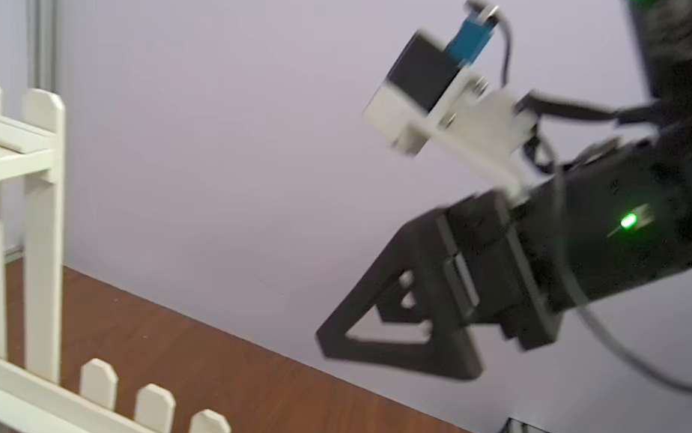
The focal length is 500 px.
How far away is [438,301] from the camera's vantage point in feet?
0.730

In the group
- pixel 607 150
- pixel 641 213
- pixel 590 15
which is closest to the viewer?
pixel 641 213

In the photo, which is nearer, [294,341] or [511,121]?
[511,121]

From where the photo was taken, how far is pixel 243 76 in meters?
0.628

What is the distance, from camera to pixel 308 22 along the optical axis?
1.987ft

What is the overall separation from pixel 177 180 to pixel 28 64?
24.3cm

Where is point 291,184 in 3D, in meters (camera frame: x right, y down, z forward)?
(-0.071, -0.033, 0.642)

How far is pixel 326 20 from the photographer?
0.602 metres

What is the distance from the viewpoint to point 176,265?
27.14 inches

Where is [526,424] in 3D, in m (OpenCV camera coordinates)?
(0.221, 0.248, 0.661)

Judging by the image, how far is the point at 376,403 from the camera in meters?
0.604

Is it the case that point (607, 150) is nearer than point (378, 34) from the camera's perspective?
Yes

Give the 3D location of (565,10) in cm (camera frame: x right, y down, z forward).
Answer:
(19.5, -17.3, 56.8)

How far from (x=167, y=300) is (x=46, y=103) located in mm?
532

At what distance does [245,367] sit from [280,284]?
124mm

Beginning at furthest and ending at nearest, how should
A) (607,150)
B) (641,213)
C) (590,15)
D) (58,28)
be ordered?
(58,28) → (590,15) → (607,150) → (641,213)

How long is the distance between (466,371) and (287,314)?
476mm

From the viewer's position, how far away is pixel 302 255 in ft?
2.154

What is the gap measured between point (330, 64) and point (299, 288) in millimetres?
254

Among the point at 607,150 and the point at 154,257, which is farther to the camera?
the point at 154,257

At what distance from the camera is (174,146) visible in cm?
65.9

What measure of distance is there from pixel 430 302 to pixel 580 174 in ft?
0.268

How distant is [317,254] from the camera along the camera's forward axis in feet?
2.141
